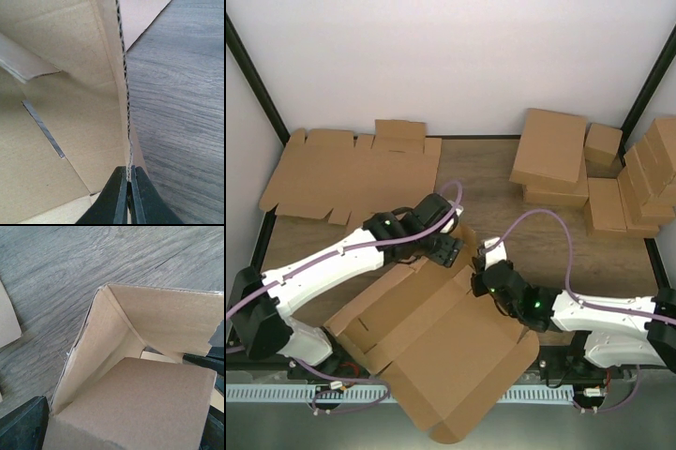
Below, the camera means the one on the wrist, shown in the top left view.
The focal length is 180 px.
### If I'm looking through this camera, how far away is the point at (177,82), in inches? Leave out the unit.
10.6

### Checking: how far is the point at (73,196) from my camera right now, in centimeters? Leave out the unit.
18.7

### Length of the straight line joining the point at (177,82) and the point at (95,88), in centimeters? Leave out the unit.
18.6

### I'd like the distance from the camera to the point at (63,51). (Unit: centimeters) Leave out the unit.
10.8

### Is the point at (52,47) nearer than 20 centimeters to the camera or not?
yes

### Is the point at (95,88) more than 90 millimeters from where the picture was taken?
yes

